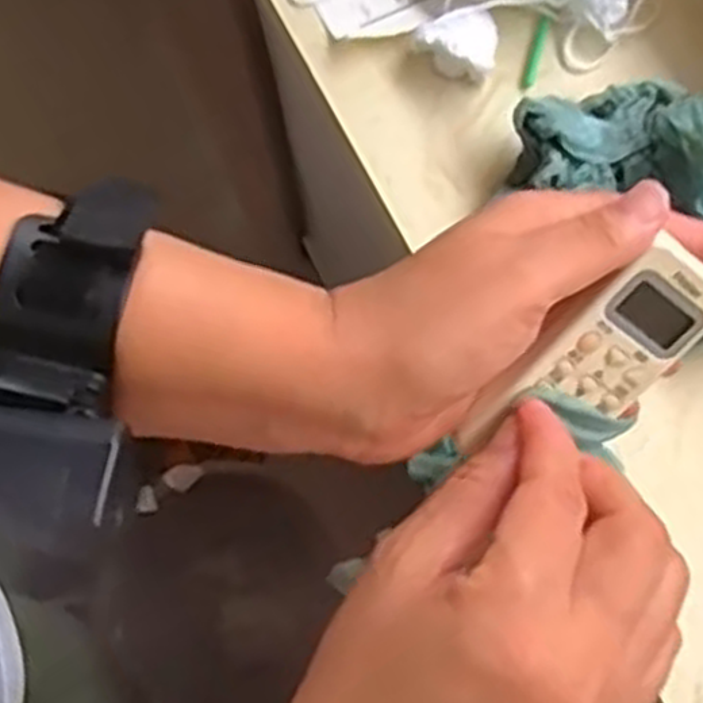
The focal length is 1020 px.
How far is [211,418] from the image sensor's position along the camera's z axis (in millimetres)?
307

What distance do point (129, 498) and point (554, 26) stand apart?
78.4 cm

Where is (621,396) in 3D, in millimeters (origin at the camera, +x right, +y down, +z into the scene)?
(88, 14, 336)

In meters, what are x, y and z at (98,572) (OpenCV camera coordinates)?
(-0.264, 0.226, 1.114)

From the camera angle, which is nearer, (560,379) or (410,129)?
(560,379)

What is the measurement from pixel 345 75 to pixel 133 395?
245 mm

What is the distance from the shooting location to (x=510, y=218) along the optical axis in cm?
30.6

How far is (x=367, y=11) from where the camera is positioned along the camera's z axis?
0.49m

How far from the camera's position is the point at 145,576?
1.12 metres

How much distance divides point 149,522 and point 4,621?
0.61 metres

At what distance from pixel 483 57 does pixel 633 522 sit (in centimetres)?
25.8

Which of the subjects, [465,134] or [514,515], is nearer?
[514,515]

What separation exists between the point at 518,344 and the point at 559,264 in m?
0.03

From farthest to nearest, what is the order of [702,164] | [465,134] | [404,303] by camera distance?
[465,134] → [702,164] → [404,303]

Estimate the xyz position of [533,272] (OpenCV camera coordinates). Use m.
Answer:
(0.052, -0.023, 0.291)

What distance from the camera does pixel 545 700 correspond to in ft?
0.87

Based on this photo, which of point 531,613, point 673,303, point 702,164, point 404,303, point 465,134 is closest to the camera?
point 531,613

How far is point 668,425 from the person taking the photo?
459 mm

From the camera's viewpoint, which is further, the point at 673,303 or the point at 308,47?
the point at 308,47

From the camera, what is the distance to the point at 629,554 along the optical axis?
0.932 feet

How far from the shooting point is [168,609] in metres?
1.12

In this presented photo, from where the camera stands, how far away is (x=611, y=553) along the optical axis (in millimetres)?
284

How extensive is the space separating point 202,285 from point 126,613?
89.5cm
